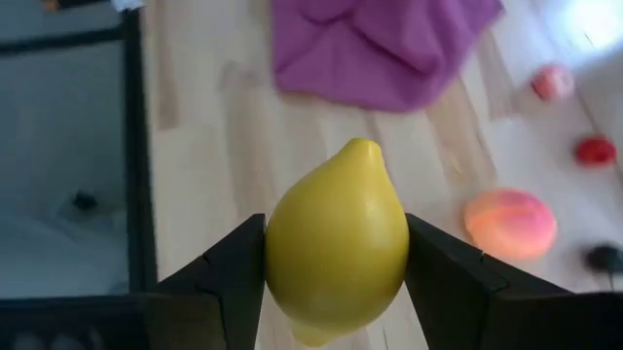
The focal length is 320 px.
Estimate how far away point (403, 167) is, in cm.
25.7
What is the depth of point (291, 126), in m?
0.265
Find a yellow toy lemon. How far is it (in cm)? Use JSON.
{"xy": [336, 248], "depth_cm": 8.1}
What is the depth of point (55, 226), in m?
0.255
